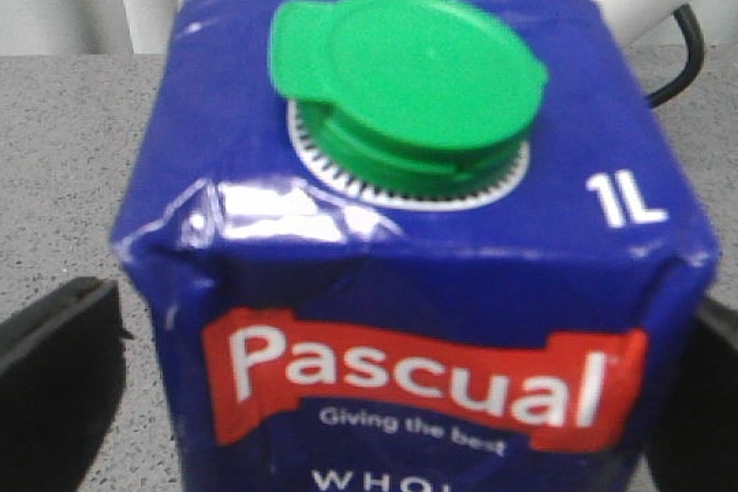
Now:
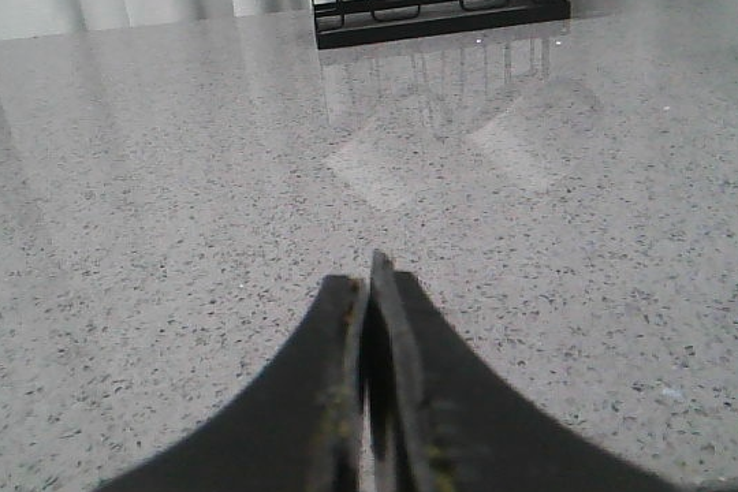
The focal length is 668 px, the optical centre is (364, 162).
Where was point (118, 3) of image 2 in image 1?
out of view
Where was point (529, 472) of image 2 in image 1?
on the gripper
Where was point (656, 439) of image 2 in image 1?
out of view
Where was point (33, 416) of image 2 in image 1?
out of view
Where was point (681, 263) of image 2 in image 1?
out of view
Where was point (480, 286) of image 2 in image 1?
out of view
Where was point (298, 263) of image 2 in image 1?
out of view
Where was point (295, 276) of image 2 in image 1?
out of view
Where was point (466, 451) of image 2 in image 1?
on the gripper
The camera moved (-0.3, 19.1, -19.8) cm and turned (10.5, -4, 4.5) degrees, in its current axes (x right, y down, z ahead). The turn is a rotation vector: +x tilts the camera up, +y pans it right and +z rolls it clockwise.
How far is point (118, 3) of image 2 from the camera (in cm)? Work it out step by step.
Match in image 1: out of view, so can't triangulate
Depth ≈ 75.0 cm
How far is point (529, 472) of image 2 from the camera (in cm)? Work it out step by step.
Match in image 1: it moves with the camera, so can't triangulate
Depth ≈ 6.1 cm
